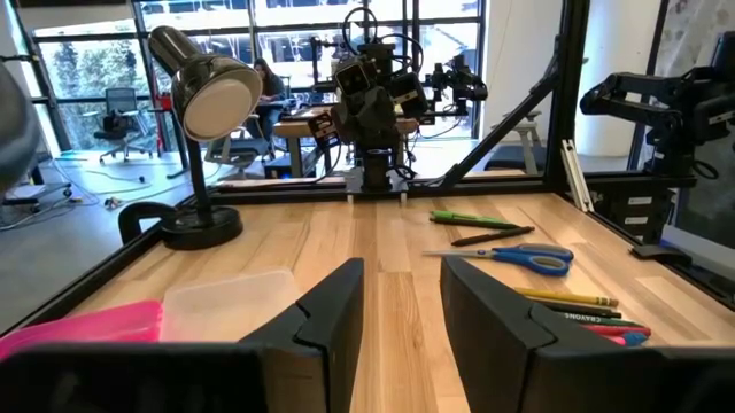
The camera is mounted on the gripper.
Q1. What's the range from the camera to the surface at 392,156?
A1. 751 mm

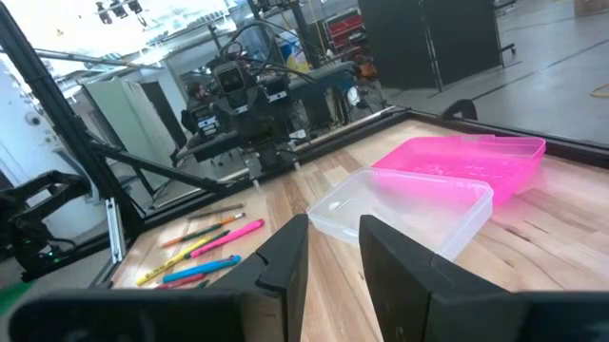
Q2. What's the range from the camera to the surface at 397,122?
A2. 781 mm

